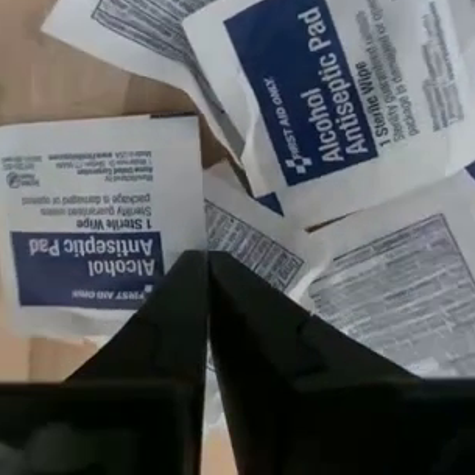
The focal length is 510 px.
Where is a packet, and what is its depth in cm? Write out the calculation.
Pixel: (338, 49)
Edge pixels: (235, 122), (474, 23)
Span in the image = √((474 - 235)² + (122 - 23)²) = 259 px
Real span ≈ 4.8 cm
Depth = focal length · real span / span in the image = 510 · 4.8 / 259 = 9.5 cm
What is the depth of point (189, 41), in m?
0.102
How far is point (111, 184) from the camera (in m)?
0.112
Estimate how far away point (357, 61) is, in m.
0.099
